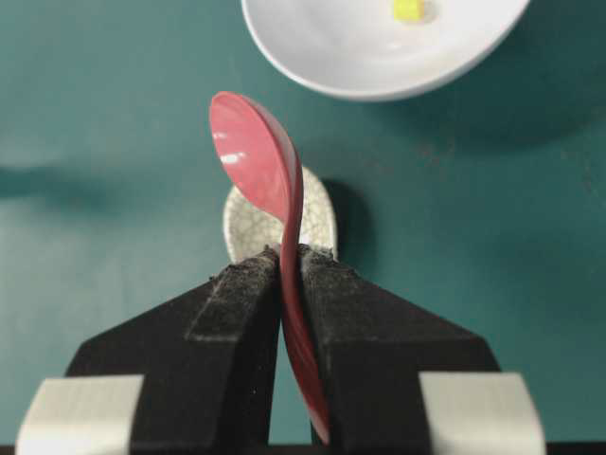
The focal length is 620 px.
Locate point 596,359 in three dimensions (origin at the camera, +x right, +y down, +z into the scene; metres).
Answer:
(0.136, 0.056, 0.280)

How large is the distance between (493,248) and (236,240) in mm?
133

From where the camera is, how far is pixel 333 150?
0.35 meters

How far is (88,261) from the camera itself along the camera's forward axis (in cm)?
38.8

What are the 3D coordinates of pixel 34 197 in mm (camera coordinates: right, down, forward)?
(-178, -26, 414)

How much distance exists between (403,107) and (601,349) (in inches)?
6.24

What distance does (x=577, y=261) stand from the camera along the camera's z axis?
293mm

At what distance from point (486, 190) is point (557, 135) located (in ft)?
0.14

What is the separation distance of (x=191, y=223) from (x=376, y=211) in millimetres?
112

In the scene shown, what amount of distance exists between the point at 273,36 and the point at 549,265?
18.0 centimetres

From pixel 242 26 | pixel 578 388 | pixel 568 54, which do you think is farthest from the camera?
pixel 242 26

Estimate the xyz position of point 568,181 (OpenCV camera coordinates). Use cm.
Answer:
(13.3, -2.7, 30.2)

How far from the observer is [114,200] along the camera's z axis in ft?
1.28

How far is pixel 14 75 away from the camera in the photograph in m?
0.45

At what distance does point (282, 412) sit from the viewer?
0.32 metres

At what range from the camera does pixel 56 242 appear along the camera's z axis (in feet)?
1.31

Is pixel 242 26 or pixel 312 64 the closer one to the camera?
pixel 312 64

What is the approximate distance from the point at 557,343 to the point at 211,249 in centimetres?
19.1

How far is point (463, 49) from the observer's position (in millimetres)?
310

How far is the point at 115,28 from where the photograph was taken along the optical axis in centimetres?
42.5

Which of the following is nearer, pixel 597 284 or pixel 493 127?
pixel 597 284

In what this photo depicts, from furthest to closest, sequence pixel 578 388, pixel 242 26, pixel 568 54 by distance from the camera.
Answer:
pixel 242 26 → pixel 568 54 → pixel 578 388

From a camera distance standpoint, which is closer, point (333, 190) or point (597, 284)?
point (597, 284)
